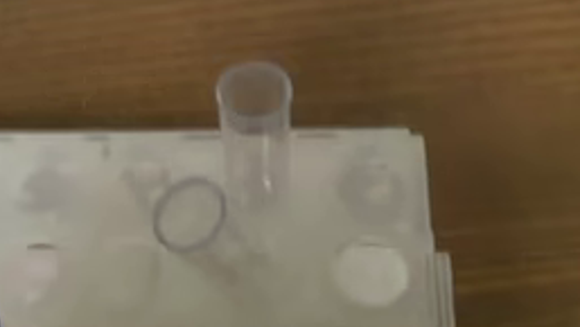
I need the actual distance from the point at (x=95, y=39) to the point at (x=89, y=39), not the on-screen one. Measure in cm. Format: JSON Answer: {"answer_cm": 0.3}
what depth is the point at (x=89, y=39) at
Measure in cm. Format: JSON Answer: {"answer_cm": 33.7}
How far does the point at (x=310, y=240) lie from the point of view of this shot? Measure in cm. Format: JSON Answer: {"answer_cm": 19.5}
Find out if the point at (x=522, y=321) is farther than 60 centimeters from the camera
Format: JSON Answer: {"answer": false}
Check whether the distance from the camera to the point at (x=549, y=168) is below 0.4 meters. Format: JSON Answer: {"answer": true}
